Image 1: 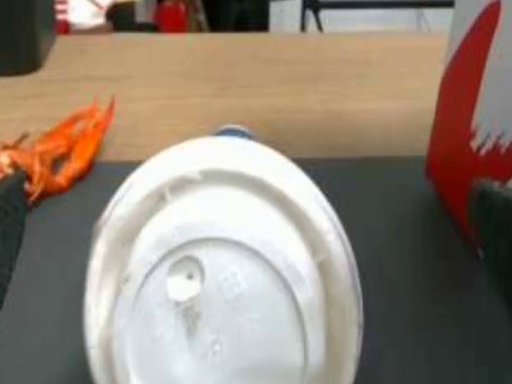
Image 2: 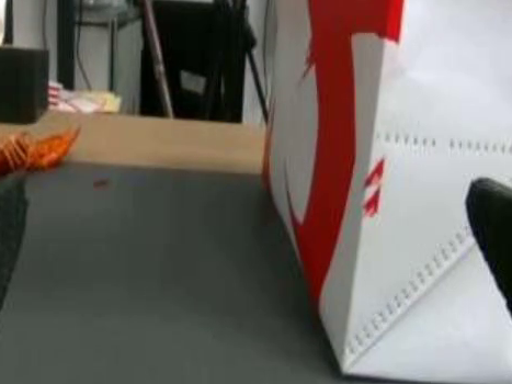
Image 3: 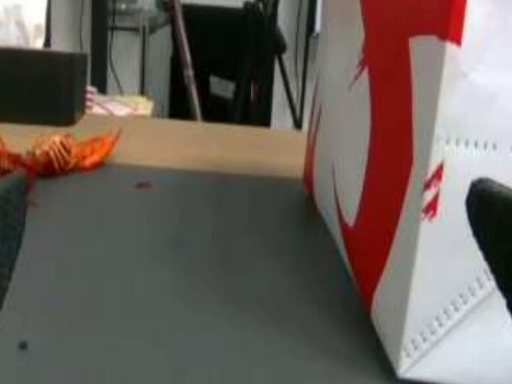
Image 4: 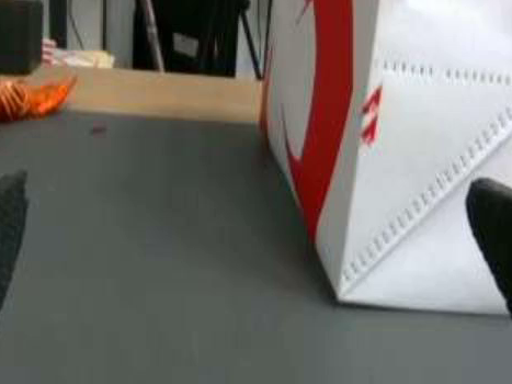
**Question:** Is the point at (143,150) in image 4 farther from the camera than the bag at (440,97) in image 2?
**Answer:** Yes

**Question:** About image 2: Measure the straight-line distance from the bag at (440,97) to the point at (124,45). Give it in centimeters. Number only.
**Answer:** 198.0

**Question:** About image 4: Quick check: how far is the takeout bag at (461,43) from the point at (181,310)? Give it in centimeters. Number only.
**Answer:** 16.9

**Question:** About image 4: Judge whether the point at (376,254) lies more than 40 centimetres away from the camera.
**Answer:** No

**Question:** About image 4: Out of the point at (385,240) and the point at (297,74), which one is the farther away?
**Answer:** point at (297,74)

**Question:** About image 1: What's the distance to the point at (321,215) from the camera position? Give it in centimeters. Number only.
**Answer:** 16.5

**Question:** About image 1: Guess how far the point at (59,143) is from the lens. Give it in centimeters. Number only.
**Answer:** 34.6

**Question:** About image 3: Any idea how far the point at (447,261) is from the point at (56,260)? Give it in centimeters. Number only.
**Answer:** 25.6

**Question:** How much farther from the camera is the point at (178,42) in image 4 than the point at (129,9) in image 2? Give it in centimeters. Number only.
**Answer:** 54.0

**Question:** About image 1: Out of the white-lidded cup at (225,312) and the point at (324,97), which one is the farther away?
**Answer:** point at (324,97)

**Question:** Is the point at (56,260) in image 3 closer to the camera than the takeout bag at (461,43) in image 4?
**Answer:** No

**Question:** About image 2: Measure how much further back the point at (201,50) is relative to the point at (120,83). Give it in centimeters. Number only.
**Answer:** 65.2

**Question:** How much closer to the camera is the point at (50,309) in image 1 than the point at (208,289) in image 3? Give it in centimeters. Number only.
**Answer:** 10.3

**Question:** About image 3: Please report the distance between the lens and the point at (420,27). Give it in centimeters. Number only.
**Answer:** 27.2

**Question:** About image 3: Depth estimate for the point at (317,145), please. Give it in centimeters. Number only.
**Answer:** 45.6

